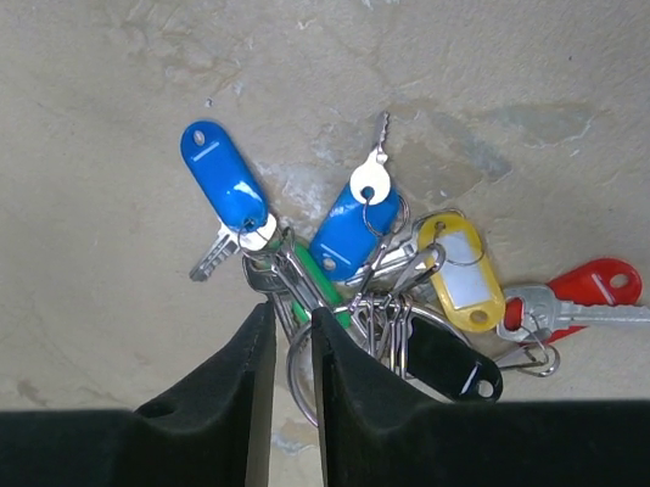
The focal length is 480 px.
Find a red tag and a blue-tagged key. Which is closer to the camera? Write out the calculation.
Red tag: at (603, 281), depth ≈ 16.9 cm
Blue-tagged key: at (213, 158), depth ≈ 19.0 cm
Compare the depths: 16.9 < 19.0
Closer: red tag
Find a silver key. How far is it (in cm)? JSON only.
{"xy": [548, 314], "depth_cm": 18.0}
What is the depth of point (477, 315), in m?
0.184
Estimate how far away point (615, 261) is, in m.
0.166
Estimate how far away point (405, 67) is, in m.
0.160
